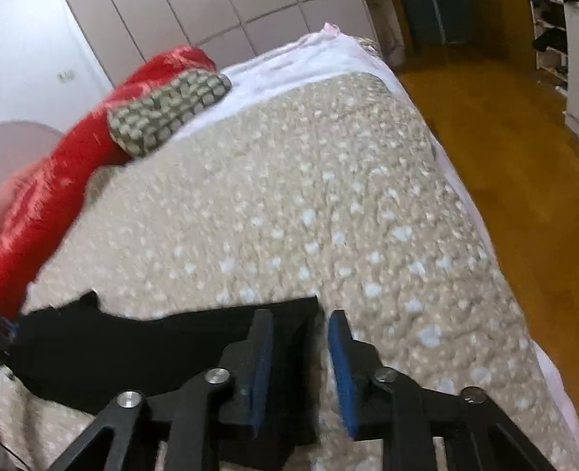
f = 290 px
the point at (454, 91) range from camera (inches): 61.1
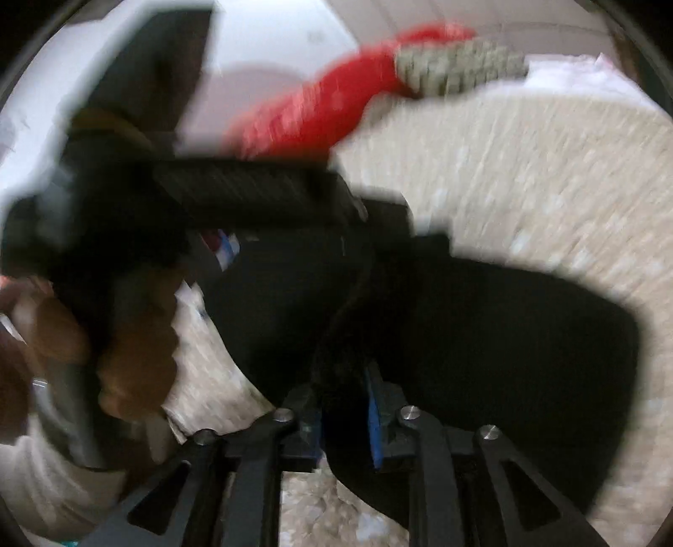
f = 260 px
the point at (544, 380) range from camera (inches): 3.6
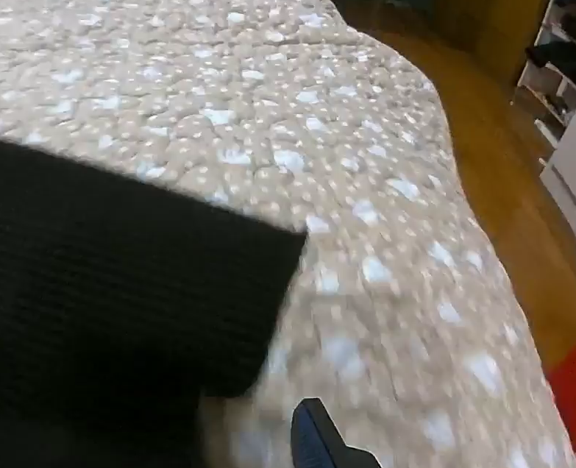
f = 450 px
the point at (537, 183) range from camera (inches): 50.7
